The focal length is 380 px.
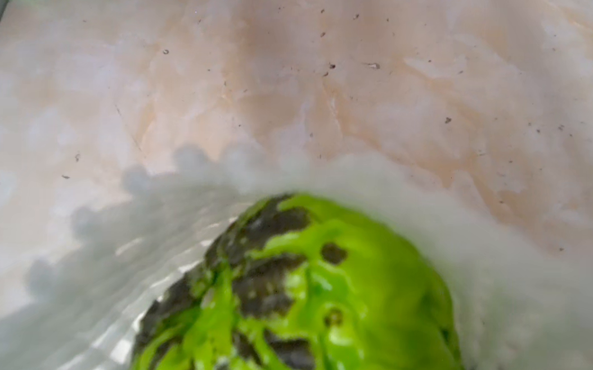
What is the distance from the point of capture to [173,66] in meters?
0.175

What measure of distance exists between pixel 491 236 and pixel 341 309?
0.082 metres

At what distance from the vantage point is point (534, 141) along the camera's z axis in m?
0.146

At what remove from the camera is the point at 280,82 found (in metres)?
0.167

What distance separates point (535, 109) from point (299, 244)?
127 mm

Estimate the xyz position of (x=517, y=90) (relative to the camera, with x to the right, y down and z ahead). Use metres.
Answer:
(0.092, -0.037, 0.158)

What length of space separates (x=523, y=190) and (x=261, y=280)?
108 millimetres

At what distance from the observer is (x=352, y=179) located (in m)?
0.143

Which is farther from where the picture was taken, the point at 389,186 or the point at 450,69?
the point at 450,69

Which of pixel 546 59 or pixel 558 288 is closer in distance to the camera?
pixel 558 288

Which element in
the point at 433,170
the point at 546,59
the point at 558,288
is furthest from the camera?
the point at 546,59

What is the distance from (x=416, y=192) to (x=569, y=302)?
2.20 inches

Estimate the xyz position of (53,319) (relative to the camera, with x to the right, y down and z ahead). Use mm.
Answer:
(-80, 41, 125)

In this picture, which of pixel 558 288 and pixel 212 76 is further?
pixel 212 76

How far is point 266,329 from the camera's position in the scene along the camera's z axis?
74mm

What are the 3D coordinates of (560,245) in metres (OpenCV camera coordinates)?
(0.088, 0.019, 0.127)

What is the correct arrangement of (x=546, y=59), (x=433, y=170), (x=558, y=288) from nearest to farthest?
(x=558, y=288)
(x=433, y=170)
(x=546, y=59)

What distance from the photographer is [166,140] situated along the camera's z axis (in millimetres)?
156

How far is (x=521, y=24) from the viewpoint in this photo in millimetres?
175

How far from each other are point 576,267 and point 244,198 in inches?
4.46

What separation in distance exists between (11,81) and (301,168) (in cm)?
14.5

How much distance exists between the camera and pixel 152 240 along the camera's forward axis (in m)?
0.136

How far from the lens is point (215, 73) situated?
171 mm
